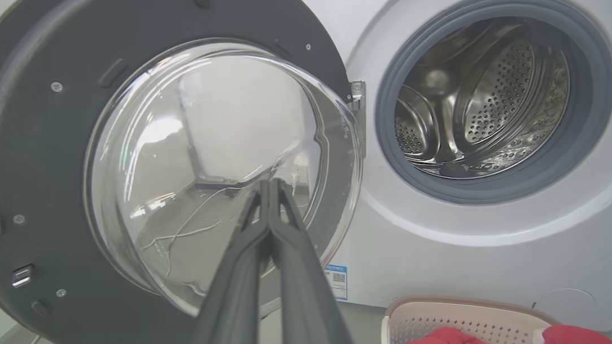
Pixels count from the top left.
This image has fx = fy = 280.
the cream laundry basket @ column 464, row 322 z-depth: 54.1 cm
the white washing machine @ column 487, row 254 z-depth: 54.4 cm
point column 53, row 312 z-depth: 21.6 cm
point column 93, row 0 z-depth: 18.9 cm
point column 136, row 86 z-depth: 21.2 cm
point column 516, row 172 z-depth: 51.2 cm
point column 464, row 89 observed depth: 78.5 cm
